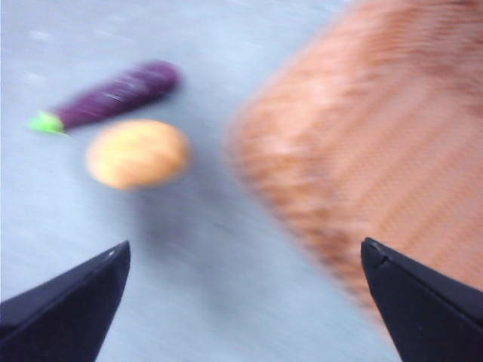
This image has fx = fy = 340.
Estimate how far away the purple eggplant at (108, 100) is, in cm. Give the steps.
True span ≈ 16.8 cm
Opposite edges: (44, 131), (174, 69)
Span in the image = √((174 − 44)² + (131 − 69)²) = 144 px
Depth = focal length × true span ÷ span in the image = 340 × 16.8 ÷ 144 = 39.7 cm
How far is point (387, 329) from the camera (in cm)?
9.5
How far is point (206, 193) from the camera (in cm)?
36.5
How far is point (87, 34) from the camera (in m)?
0.472
